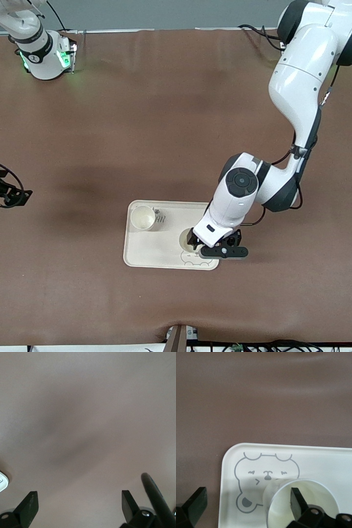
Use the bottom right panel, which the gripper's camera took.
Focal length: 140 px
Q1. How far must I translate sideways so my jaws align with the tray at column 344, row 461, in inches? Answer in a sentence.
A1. The side-to-side move that centers the gripper on the tray at column 344, row 461 is 6.3in to the right.

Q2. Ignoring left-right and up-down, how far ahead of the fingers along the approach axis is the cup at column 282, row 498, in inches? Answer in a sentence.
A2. The fingertips would draw even with the cup at column 282, row 498 after a forward move of 2.1in.

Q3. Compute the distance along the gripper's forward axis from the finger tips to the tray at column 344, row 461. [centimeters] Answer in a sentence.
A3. Only counting the approach direction, the tray at column 344, row 461 is forward of the fingertip plane by 7.9cm.

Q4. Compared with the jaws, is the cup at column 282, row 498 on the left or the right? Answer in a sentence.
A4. Relative to the end effector, the cup at column 282, row 498 falls on the right.

